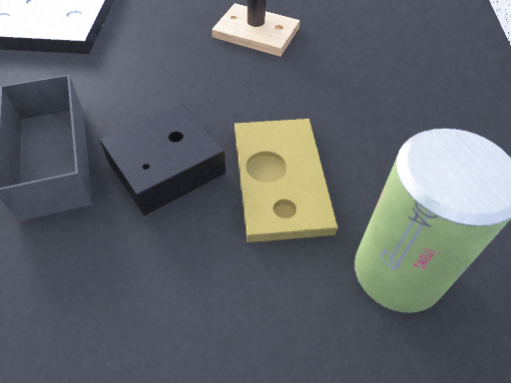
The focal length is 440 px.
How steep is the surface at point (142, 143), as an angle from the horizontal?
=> 0°
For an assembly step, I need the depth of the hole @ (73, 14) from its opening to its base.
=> 0.3 cm
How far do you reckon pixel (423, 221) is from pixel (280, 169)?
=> 16.9 cm
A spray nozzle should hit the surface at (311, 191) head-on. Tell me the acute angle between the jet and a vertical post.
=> 0°
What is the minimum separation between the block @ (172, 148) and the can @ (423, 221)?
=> 12.9 cm
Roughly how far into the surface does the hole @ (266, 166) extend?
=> 0.6 cm
